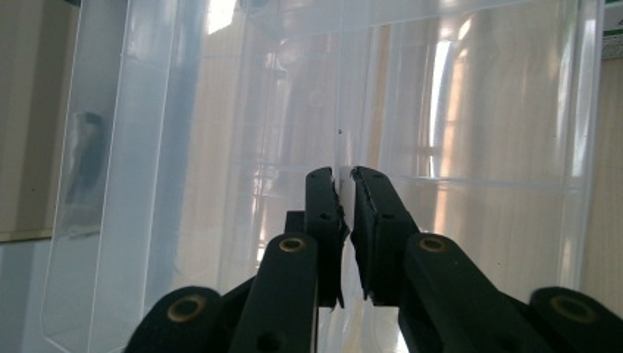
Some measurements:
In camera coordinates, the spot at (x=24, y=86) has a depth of 40 inches.
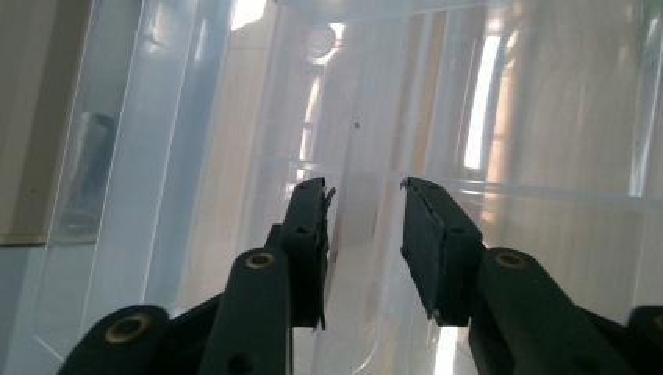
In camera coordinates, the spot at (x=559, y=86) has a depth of 9 inches.
